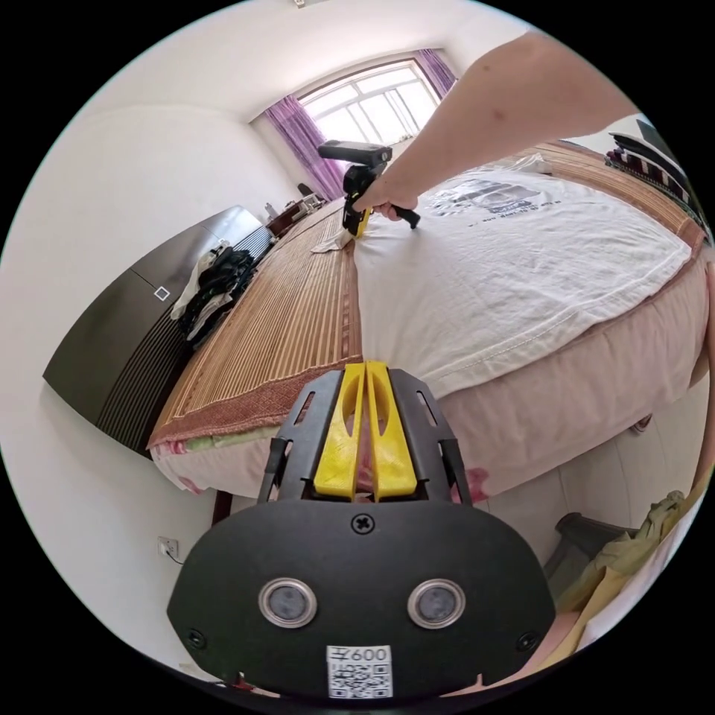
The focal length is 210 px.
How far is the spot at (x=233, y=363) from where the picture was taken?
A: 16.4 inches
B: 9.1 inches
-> A
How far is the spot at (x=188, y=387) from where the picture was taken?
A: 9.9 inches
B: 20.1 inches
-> B
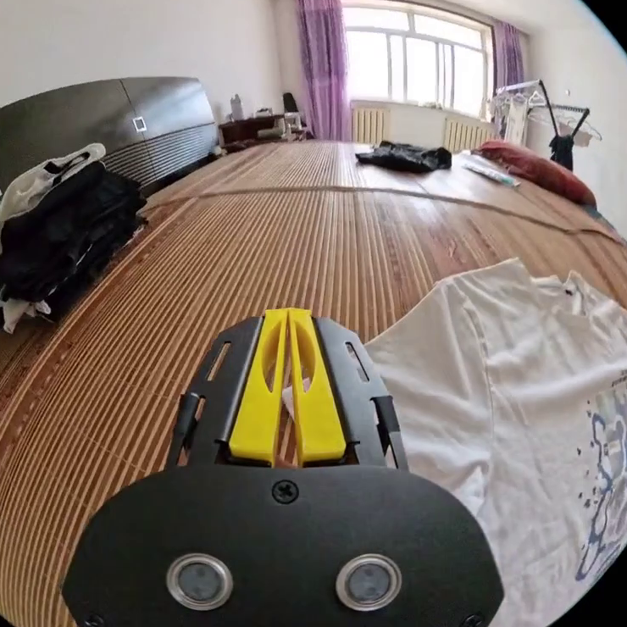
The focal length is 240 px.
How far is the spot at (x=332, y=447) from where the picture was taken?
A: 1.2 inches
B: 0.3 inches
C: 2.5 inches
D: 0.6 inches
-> C
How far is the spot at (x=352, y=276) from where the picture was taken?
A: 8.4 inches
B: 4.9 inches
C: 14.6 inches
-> C
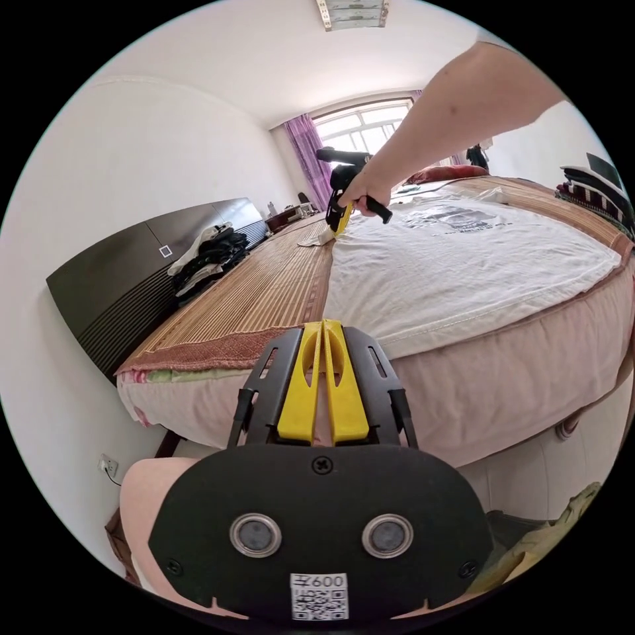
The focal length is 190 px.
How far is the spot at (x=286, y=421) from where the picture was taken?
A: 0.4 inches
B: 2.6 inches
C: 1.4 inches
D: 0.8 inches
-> B
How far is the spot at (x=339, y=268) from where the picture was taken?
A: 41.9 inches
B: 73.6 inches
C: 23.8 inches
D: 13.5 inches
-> D
